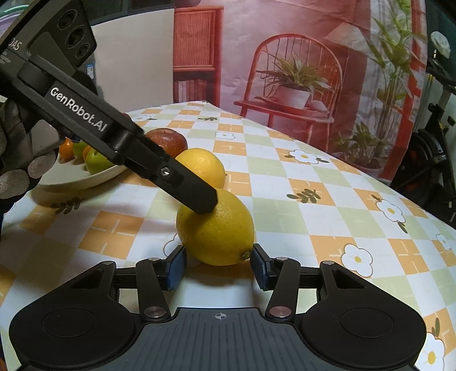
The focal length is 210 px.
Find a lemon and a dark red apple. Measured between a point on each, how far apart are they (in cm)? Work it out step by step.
Lemon: at (219, 237), depth ≈ 12.1 cm
Dark red apple: at (171, 141), depth ≈ 23.5 cm
Difference across the image ≈ 10.4 cm
Depth difference = 23.5 - 12.1 = 11.4 cm
Distance = √(difference across the image² + depth difference²) = √(10.4² + 11.4²) = 15.4 cm
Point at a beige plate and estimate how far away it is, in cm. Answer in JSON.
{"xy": [65, 177], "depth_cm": 25.2}
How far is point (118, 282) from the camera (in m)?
0.082
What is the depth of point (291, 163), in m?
0.325
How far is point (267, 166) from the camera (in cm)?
30.7
